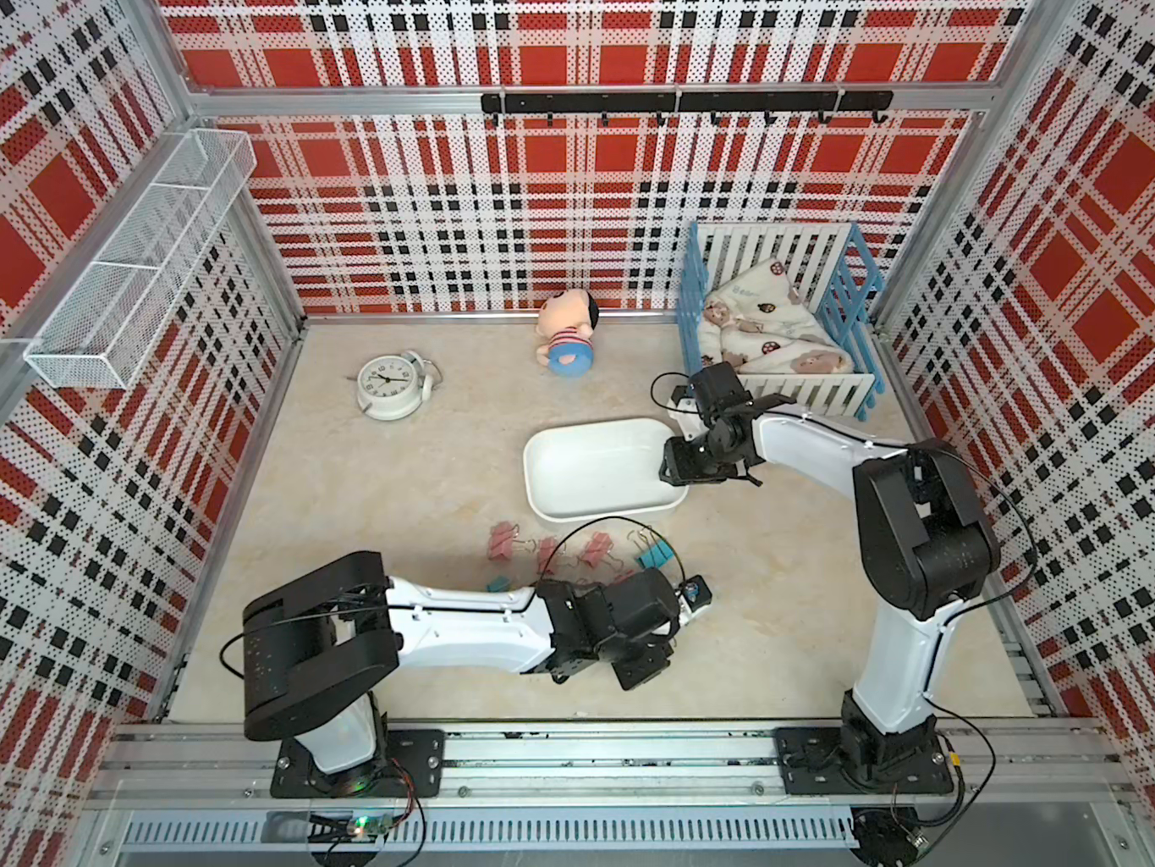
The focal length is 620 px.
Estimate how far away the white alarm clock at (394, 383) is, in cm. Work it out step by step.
Opposite edges: (369, 358), (418, 408)
Physical size ≈ 12.6 cm
Apparent size = √((418 − 369)² + (408 − 358)²) = 70 px
Distance from the camera = focal length × physical size ÷ apparent size = 620 × 12.6 ÷ 70 = 111.6 cm
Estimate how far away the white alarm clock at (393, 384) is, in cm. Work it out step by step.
Opposite edges: (364, 413), (422, 355)
Physical size ≈ 14.3 cm
Apparent size = √((422 − 364)² + (413 − 355)²) = 82 px
Distance from the camera = focal length × physical size ÷ apparent size = 620 × 14.3 ÷ 82 = 108.1 cm
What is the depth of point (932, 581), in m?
0.509
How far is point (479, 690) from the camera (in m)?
0.812
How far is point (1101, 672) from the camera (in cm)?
77.9
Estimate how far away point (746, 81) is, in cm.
91.4
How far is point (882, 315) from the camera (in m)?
1.238
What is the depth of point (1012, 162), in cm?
92.2
